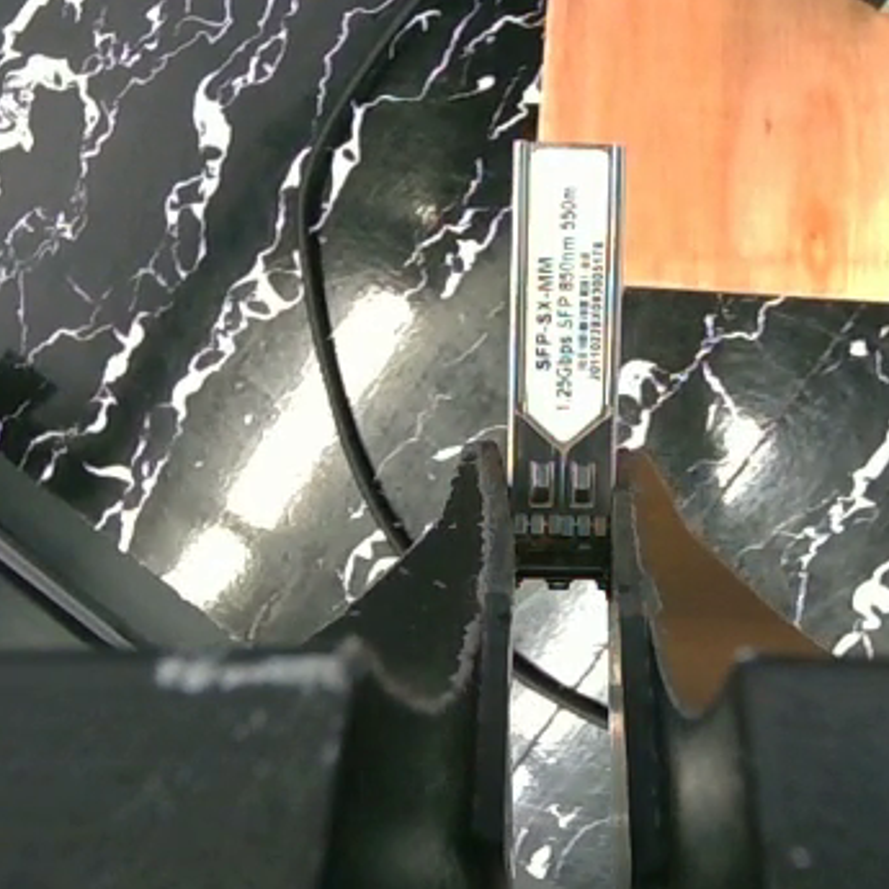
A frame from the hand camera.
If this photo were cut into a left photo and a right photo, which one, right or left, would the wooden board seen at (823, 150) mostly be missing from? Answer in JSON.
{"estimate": "left"}
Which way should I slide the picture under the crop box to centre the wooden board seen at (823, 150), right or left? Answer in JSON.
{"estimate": "left"}
